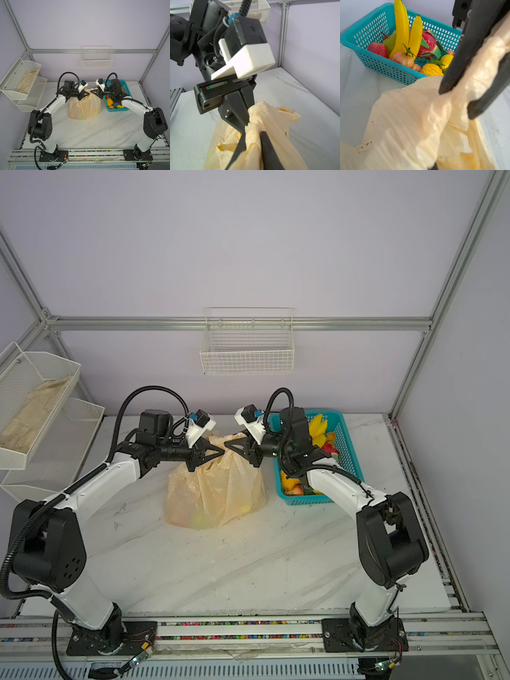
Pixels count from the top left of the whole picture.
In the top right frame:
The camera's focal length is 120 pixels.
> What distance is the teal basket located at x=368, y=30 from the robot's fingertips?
36.9 centimetres.
